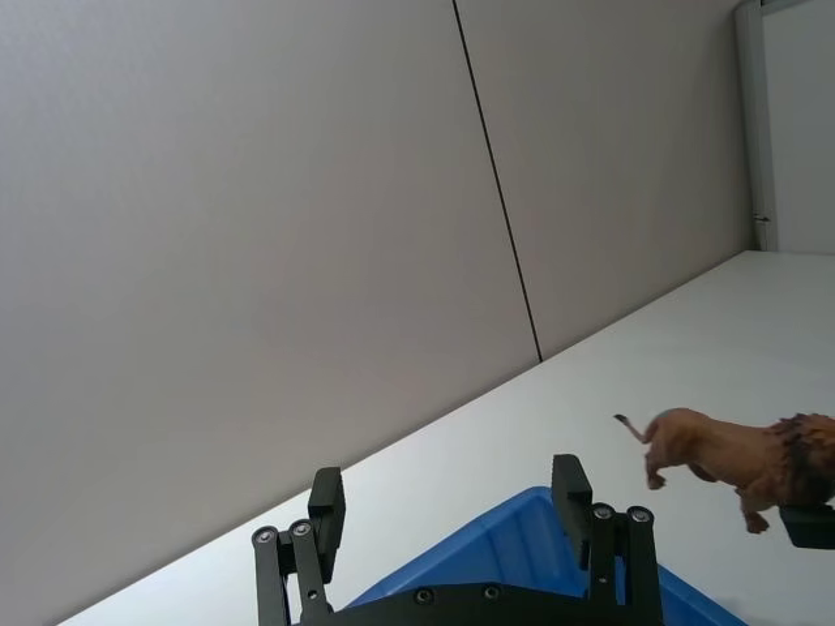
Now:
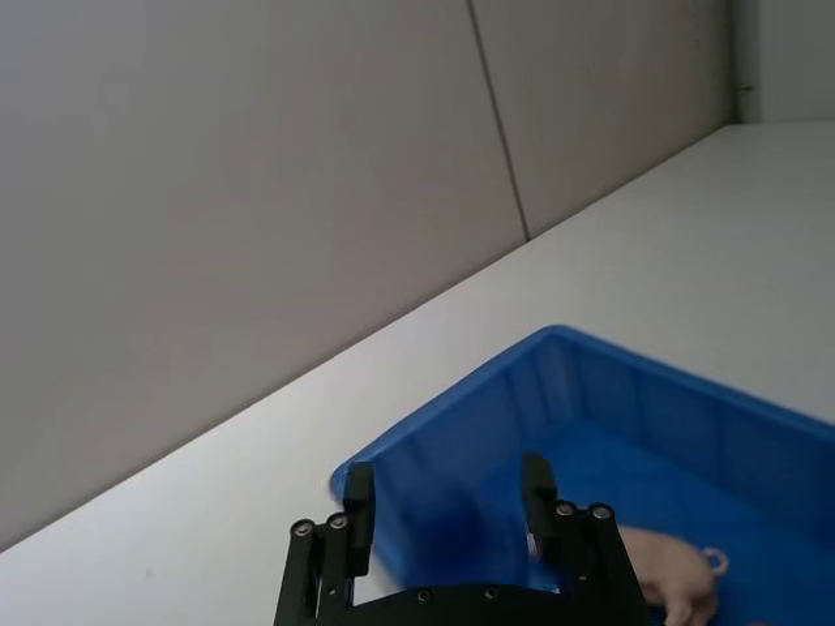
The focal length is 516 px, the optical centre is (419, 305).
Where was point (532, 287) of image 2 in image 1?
[538, 416]
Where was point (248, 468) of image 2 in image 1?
[241, 592]
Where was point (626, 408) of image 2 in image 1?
hidden
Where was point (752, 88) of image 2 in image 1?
[768, 219]
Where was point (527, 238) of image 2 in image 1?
[540, 358]
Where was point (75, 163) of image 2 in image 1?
[117, 289]
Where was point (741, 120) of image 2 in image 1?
[760, 247]
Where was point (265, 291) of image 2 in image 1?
[278, 406]
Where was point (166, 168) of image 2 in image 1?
[197, 294]
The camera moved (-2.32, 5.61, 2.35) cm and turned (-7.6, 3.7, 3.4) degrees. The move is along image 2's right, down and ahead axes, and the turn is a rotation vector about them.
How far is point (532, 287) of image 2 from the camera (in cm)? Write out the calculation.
Same point in image 1: (538, 416)
Lens distortion: small
Corrected for the turn = (538, 416) rotated by (7.6, -3.7, -3.4) degrees = (506, 339)
Shift in y = 339 − 287 = 52 px
Pixels from centre = 339 − 305 = 34 px
Depth = (focal length × move down − pixels from centre × move ahead) / shift = (516 × 5.61 − 34 × 2.35) / 52 = (2894.76 − 79.9) / 52 = 2814.86 / 52 = 54.1 cm
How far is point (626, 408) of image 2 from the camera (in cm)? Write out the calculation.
Same point in image 1: hidden, so can't triangulate
Depth ≈ 30.3 cm
